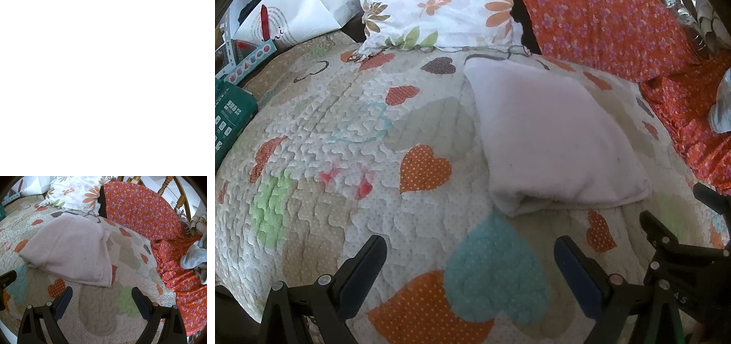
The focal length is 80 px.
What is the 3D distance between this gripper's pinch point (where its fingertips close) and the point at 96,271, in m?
0.040

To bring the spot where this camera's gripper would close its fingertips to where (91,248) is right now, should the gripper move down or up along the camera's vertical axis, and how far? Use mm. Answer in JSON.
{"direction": "up", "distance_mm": 75}

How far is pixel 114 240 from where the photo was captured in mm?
328

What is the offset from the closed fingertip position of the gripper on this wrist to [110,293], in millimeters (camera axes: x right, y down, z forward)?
(19, 32, 53)

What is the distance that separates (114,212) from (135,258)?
0.370 m

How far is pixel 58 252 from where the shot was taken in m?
0.144

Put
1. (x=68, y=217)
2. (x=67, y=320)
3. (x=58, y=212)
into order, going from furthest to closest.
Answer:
(x=58, y=212) > (x=68, y=217) > (x=67, y=320)

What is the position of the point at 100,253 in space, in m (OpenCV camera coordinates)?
(-0.004, -0.030, 0.212)

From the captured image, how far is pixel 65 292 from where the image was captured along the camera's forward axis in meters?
0.086

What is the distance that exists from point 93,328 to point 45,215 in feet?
1.639

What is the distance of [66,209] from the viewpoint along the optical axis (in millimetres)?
350

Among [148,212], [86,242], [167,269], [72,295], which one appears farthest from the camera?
[148,212]

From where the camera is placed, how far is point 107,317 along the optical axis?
5.64 inches

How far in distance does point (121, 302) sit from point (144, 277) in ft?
0.521

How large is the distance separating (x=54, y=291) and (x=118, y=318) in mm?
151

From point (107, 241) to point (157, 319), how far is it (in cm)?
30.0

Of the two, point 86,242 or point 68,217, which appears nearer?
point 86,242

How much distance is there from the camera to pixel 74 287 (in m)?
0.157

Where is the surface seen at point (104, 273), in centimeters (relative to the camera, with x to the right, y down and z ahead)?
(0.5, 1.8, 17.9)

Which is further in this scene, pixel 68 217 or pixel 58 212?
pixel 58 212

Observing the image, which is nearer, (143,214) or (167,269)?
(167,269)

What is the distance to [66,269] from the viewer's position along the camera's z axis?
0.487 feet

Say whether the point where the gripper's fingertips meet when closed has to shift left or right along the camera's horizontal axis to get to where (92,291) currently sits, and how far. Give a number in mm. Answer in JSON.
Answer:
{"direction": "left", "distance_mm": 24}

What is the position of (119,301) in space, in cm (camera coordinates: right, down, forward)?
(4.3, 8.9, 17.8)

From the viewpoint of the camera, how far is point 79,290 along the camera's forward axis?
0.157 m

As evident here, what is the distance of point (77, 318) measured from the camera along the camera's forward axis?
12.0 cm

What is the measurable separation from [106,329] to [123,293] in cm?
10.6
